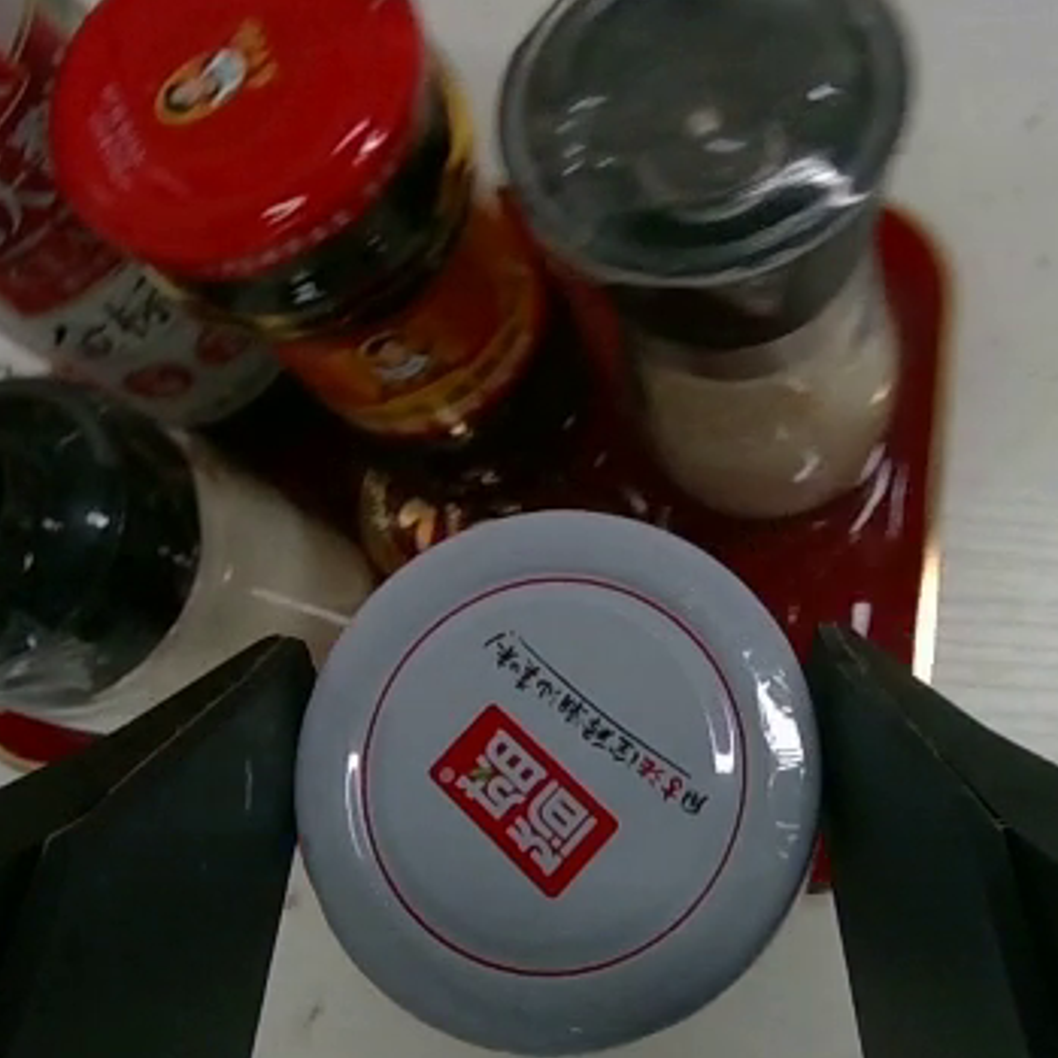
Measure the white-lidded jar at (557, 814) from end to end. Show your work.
Real size ~ 5.6 cm
Opposite edges: (557, 513), (557, 1053)
Apparent size = 1053 - 513 = 540 px
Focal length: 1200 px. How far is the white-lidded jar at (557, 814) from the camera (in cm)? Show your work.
Depth = focal length * real size / apparent size = 1200 * 5.6 / 540 = 12.4 cm
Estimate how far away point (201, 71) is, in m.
0.193
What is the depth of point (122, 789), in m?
0.093
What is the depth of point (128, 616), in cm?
20.8
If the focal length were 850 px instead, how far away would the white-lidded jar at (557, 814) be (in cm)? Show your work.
Depth = focal length * real size / apparent size = 850 * 5.6 / 540 = 8.8 cm
